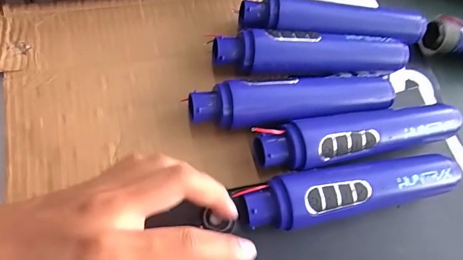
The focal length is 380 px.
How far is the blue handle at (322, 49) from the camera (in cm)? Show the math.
Edge pixels: (212, 52), (410, 52)
Actual size ≈ 17.3 cm
Apparent size = 410 − 212 = 198 px
Distance = focal length × actual size ÷ apparent size = 380 × 17.3 ÷ 198 = 33.2 cm
